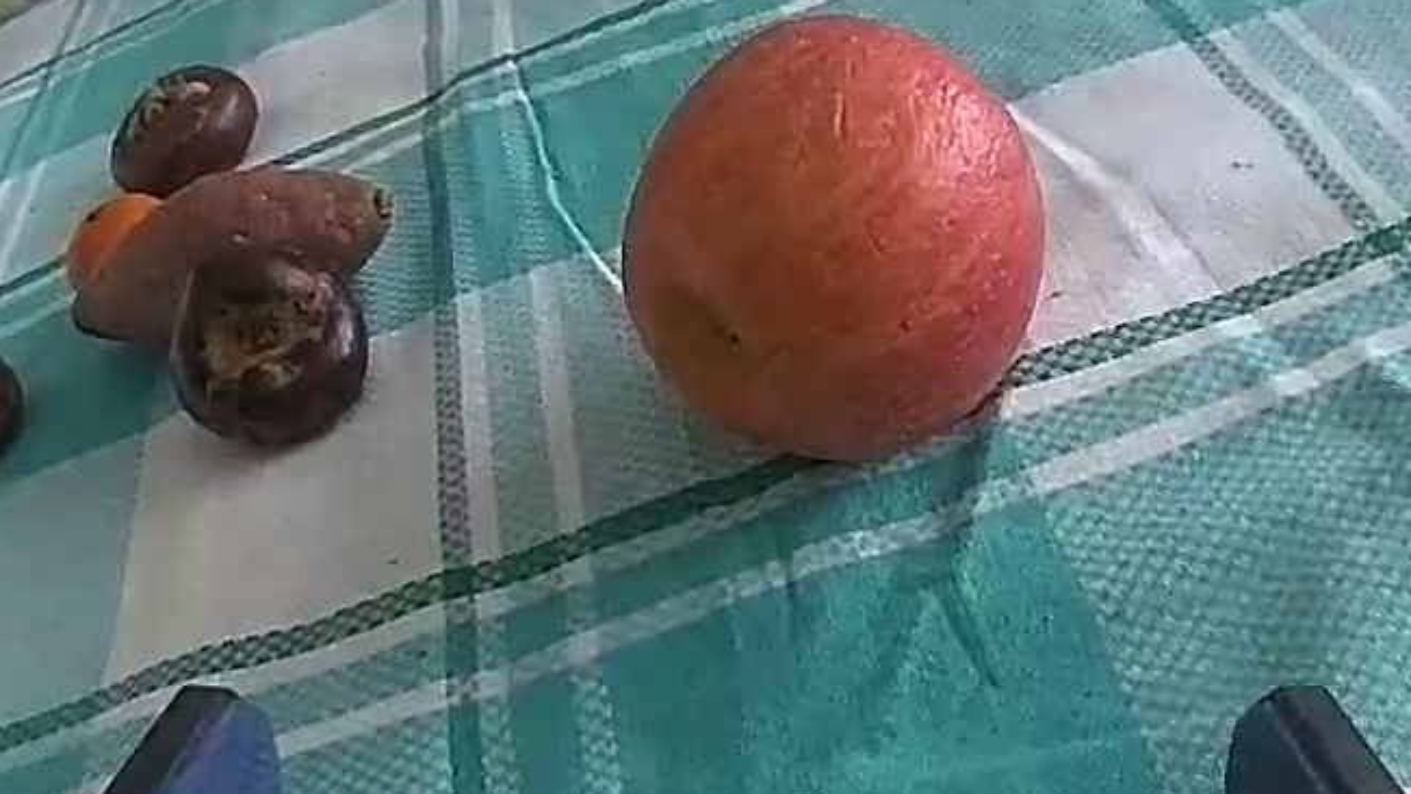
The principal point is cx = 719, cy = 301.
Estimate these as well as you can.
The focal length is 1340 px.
Input: Using the camera axes x right, y down, z forward, what are the x, y, z coordinates of the apple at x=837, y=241 in inches?
Output: (0.5, -0.5, 7.3)
Input: Find the sweet potato in the camera frame (x right, y down, z forward) and report its coordinates in inches.
Output: (-4.0, -1.1, 11.1)
